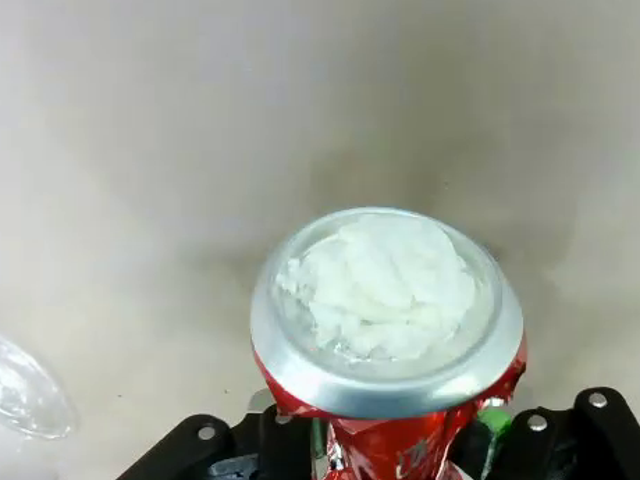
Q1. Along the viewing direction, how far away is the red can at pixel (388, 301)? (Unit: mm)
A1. ~100 mm.

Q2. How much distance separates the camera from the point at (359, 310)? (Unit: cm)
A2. ~10 cm.

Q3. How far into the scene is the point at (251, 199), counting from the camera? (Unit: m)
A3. ~0.13 m.

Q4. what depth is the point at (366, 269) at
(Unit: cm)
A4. ~10 cm.

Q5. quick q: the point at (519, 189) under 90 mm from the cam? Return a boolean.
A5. False

